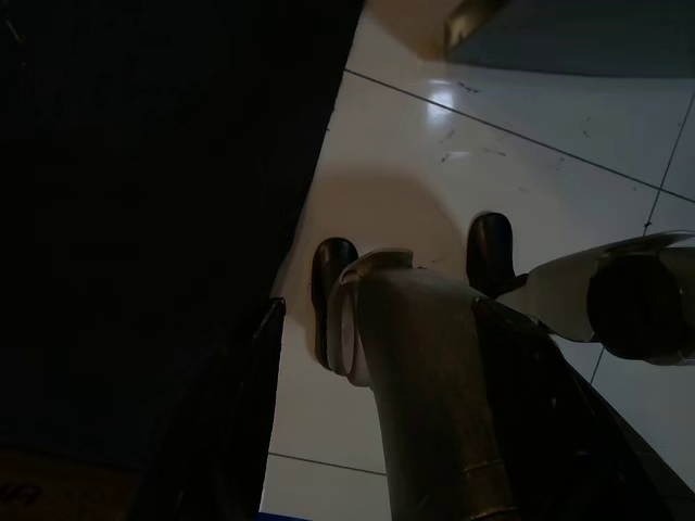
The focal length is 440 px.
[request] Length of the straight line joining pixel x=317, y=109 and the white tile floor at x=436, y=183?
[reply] Roughly 19.9 centimetres in a straight line.
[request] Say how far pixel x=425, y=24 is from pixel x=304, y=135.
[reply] roughly 22.7 centimetres
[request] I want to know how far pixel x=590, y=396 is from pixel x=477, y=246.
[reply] Approximately 56.4 centimetres.
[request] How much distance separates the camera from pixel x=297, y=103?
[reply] I'd estimate 57.3 centimetres.
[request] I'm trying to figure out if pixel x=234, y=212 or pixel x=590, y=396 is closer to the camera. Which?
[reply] Closer: pixel x=590, y=396
